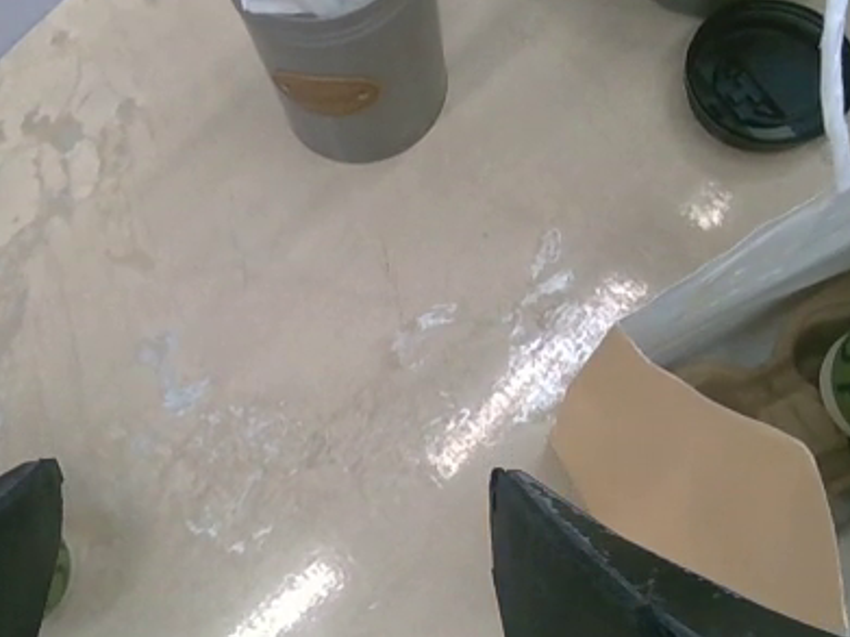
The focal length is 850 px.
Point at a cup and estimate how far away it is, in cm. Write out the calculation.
Pixel: (359, 77)
Edge pixels: (275, 86), (440, 24)
Span in pixels = sqrt((440 - 275)^2 + (86 - 24)^2) = 176 px
Physical span ≈ 9.4 cm
Depth = focal length * physical span / span in pixels = 850 * 9.4 / 176 = 45.4 cm
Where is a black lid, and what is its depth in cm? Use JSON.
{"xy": [755, 55], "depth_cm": 48.8}
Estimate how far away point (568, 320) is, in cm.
48.6
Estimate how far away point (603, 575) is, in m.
0.09
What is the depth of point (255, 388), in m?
0.51
